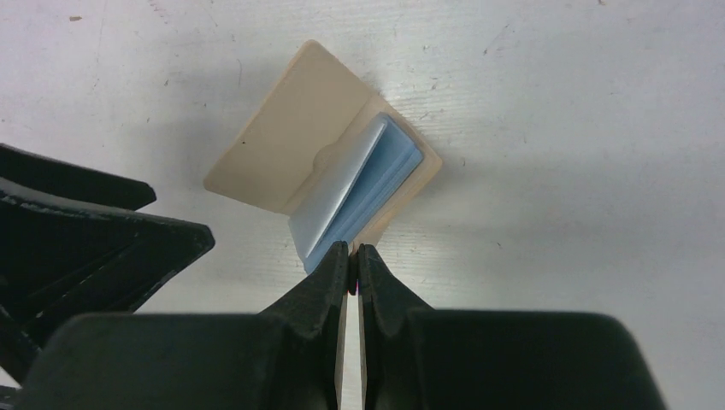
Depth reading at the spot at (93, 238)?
14.2 centimetres
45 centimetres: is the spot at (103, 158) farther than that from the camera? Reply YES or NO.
NO
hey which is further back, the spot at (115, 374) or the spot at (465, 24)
The spot at (465, 24)
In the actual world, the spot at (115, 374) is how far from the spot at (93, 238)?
13.9 centimetres
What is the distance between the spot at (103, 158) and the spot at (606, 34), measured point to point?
37.5 centimetres
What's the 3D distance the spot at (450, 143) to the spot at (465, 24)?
7.3 centimetres
